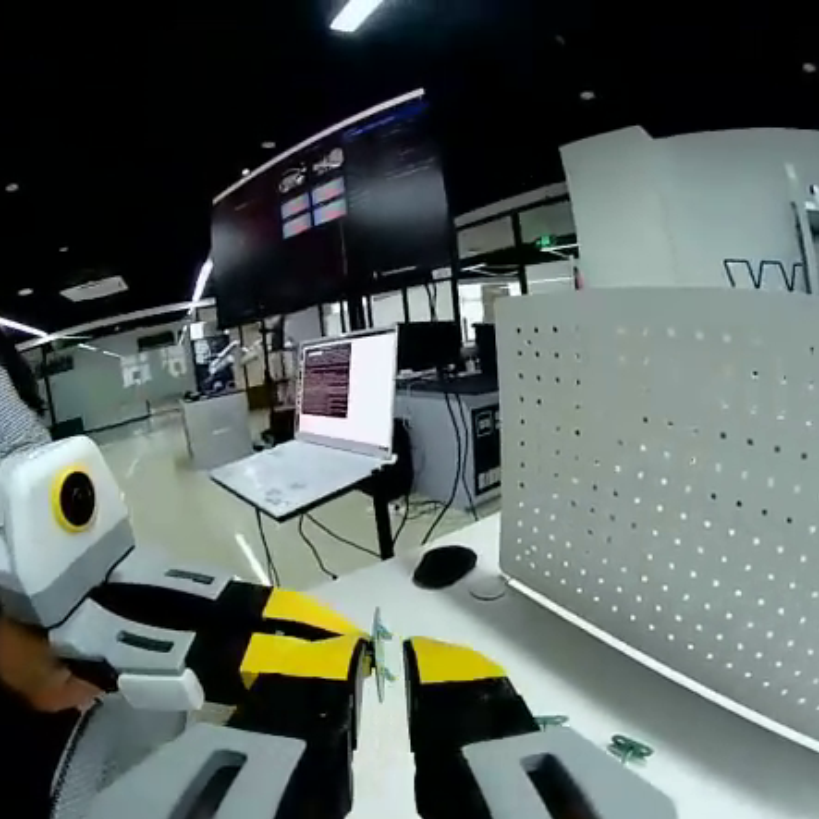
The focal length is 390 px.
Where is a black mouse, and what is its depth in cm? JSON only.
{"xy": [444, 564], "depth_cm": 55.5}
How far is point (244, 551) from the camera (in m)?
2.265
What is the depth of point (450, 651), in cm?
9.2
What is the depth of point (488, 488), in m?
2.574
